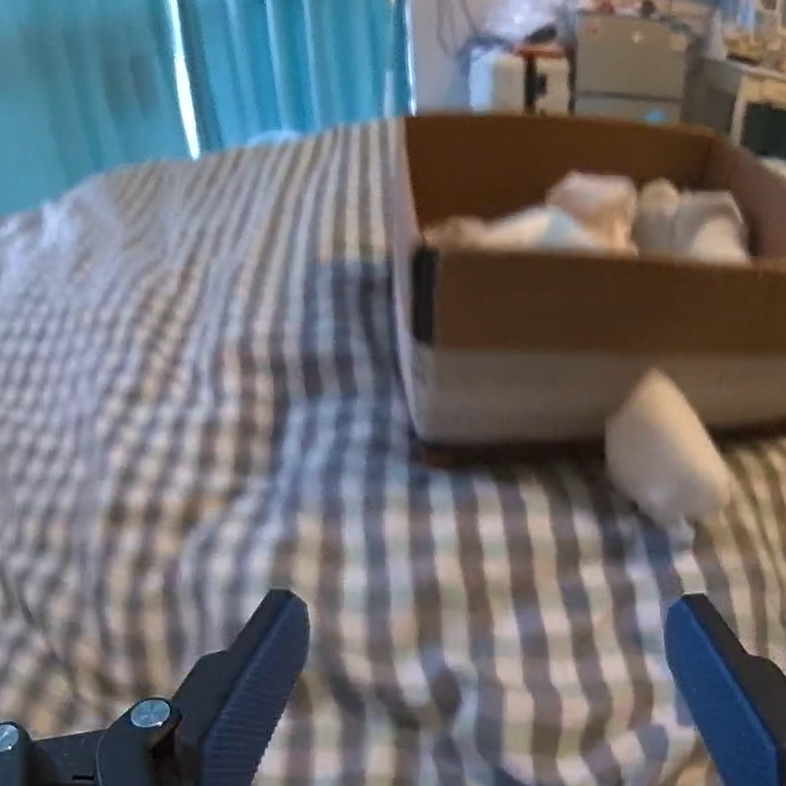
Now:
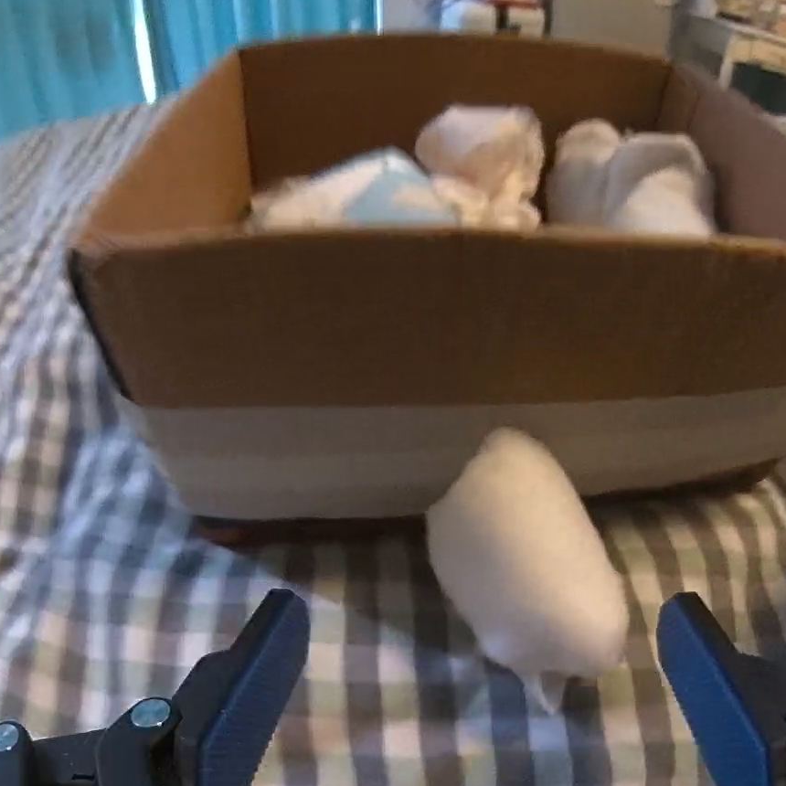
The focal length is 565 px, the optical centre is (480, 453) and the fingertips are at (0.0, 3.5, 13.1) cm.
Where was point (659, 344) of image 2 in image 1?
[733, 323]
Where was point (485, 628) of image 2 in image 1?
[649, 484]
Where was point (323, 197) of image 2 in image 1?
[518, 232]
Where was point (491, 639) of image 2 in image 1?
[653, 490]
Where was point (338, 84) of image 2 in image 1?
[478, 150]
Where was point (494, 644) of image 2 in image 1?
[656, 493]
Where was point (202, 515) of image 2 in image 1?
[436, 439]
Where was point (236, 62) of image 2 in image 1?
[403, 128]
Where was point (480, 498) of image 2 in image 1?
[642, 409]
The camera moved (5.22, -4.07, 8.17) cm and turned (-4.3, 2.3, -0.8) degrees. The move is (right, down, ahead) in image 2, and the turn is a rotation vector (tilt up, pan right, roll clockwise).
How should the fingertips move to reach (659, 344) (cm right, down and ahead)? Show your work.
Same point in image 1: (733, 323)
Lens distortion: too large to triangulate
Depth ≈ 11.7 cm
Right of the camera ≈ 3.9 cm
Down from the camera ≈ -2.4 cm
From the fingertips = (right, down, depth) - fingertips = (3.9, -2.4, 11.7) - (0.0, 3.5, 13.1) = (3.9, -5.9, -1.4) cm
Between the fingers? no
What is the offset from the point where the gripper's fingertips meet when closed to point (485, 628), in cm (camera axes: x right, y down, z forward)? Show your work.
Same point in image 1: (649, 484)
Lens distortion: small
Without the rotation = (649, 484) rotated by (4.3, -2.3, 0.8) degrees = (624, 444)
Shift in y = 444 - 628 = -184 px
Pixels from centre = 444 - 453 = -9 px
Depth = (focal length × move down - pixels from centre × move ahead) / shift = (565 × (-4.07) - (-9) × 8.17) / (-184) = (-2299.55 - (-73.53)) / (-184) = -2226.02 / (-184) = 12.1 cm
Right of the camera ≈ 0.1 cm
Down from the camera ≈ 3.9 cm
From the fingertips = (right, down, depth) - fingertips = (0.1, 3.9, 12.1) - (0.0, 3.5, 13.1) = (0.1, 0.4, -1.0) cm
Between the fingers? yes
